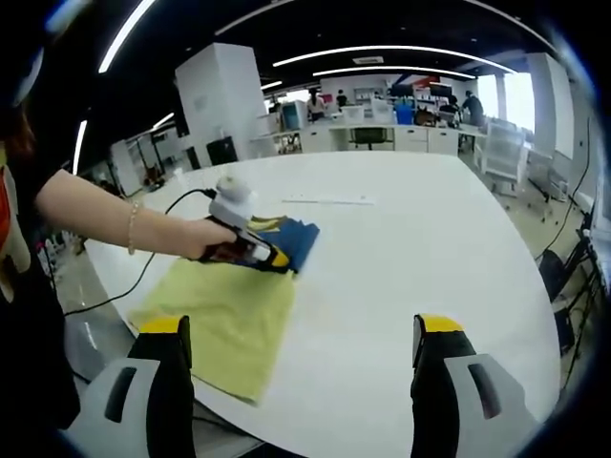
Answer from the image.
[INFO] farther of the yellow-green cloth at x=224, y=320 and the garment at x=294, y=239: The garment
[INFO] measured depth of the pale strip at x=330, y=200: 59.3 cm
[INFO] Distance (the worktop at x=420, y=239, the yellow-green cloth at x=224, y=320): 41.5 cm
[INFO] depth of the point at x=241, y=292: 35.5 cm
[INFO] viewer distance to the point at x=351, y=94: 570.2 cm
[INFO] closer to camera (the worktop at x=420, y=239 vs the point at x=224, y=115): The worktop at x=420, y=239
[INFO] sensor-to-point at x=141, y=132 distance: 398.2 cm
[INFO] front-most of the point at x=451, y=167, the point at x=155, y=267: The point at x=155, y=267
